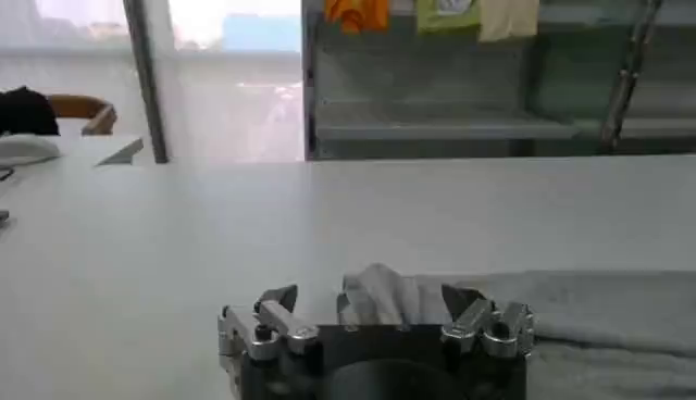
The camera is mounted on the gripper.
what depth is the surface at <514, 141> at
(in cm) about 157.6 centimeters
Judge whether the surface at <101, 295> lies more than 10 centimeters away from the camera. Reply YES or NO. YES
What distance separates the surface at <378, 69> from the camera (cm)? about 144.2 centimeters
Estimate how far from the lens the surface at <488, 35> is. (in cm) about 106.4 centimeters
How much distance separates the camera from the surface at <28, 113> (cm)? about 134.4 centimeters
